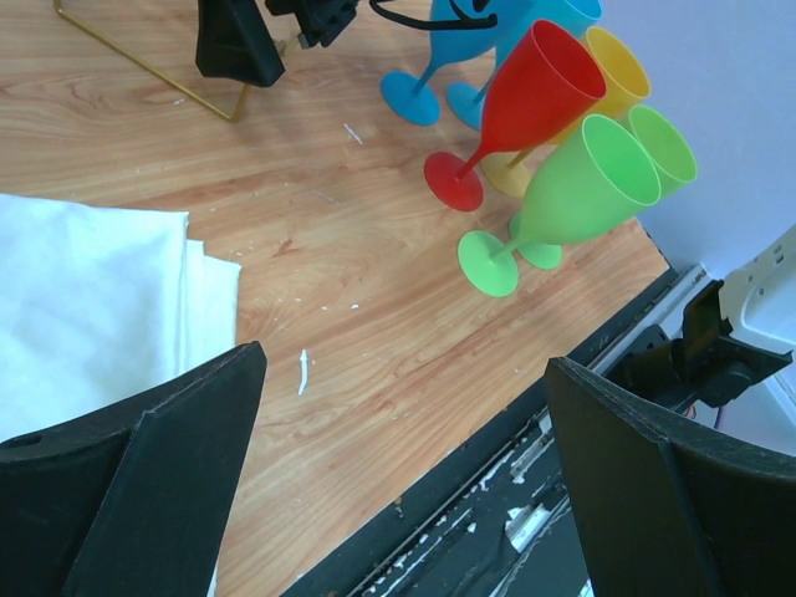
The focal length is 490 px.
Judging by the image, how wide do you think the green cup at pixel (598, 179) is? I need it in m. Around 0.072 metres.
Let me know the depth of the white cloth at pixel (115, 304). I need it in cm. Around 28.4 centimetres.
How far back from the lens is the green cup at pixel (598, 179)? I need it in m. Around 0.339 metres.
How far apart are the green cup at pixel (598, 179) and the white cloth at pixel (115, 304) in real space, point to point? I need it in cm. Around 32.4 centimetres.
